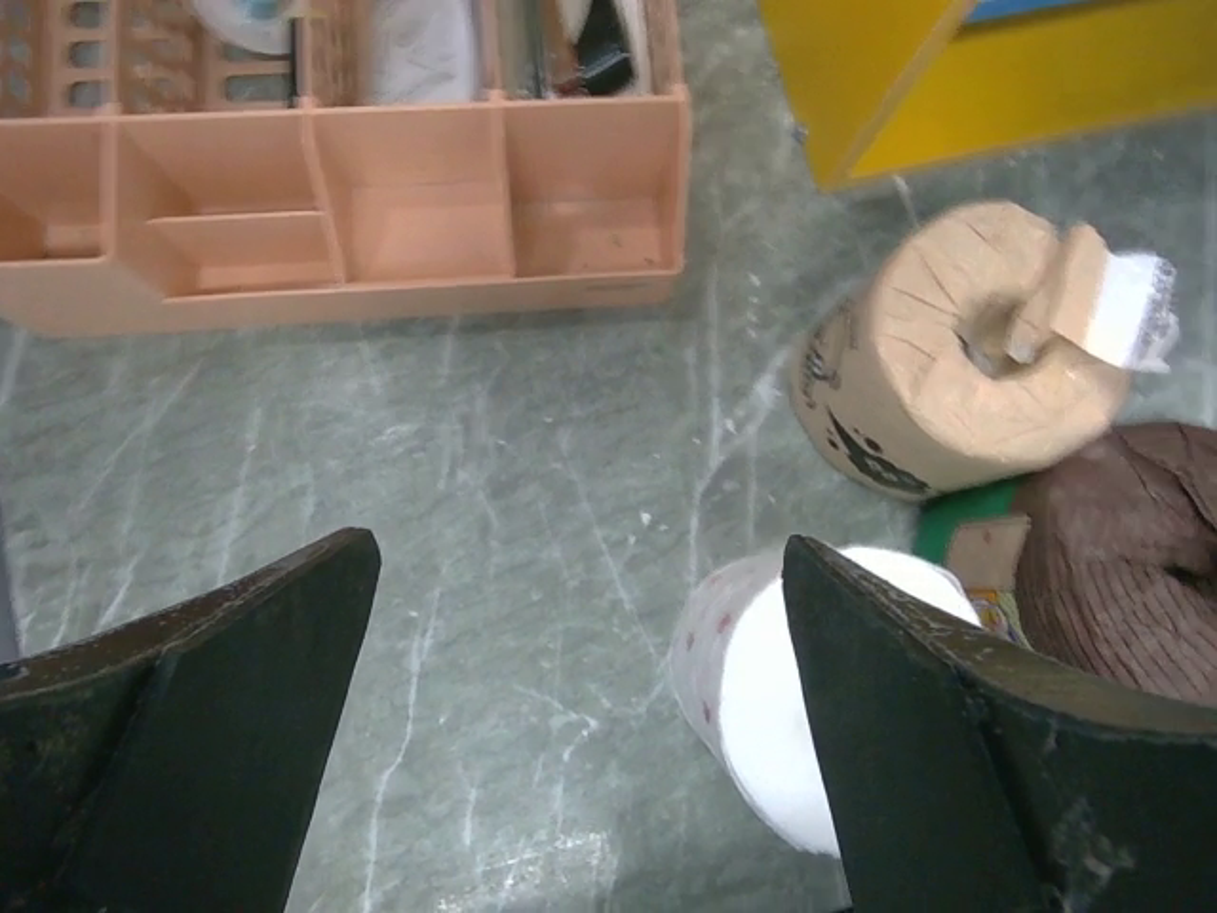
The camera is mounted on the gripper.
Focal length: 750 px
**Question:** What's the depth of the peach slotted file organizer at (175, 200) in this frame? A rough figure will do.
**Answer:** 36 cm.

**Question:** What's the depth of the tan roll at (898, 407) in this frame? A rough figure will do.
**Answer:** 29 cm.

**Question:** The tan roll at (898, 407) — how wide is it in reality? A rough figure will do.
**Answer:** 13 cm.

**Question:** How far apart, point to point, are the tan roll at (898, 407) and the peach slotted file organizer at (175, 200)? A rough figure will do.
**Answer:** 35 cm.

